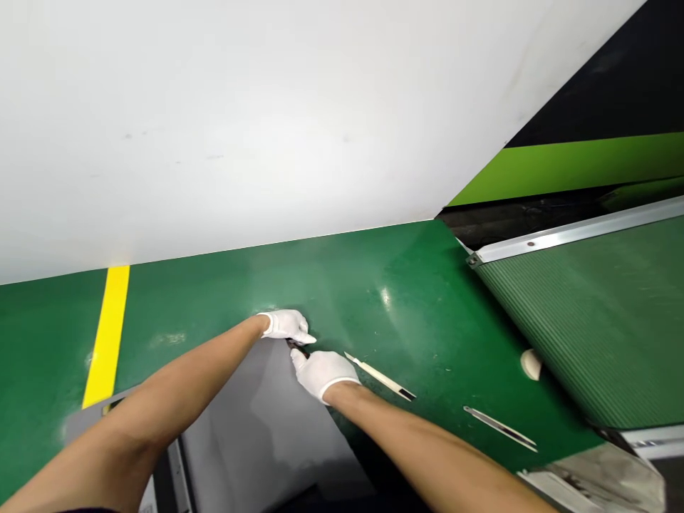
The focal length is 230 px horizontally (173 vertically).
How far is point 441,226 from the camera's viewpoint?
2.465 feet

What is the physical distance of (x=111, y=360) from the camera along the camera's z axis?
1.490 feet

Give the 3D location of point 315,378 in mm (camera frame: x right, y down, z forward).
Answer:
(-45, 267, 368)

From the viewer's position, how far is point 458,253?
71.3 cm

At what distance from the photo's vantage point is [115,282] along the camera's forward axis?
542 millimetres

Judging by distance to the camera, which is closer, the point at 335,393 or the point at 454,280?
the point at 335,393

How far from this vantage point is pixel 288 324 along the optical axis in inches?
17.25

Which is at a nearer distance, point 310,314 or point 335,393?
point 335,393

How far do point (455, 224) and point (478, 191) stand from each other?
77.8cm

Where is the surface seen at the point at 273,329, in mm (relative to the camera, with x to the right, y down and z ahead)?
(-127, 179, 411)

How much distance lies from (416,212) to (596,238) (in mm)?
394

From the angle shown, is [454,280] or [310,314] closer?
[310,314]

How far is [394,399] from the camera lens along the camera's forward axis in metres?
0.46

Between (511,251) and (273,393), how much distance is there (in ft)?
2.08

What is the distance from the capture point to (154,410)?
0.670ft

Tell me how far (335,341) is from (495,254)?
0.46m

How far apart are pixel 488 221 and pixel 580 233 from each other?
147.8 cm

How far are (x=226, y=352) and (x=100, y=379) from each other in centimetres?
39.8

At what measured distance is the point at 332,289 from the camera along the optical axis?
59.4 centimetres

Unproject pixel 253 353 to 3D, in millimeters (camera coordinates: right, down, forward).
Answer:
(-181, 262, 445)

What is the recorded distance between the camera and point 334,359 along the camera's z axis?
39.7cm
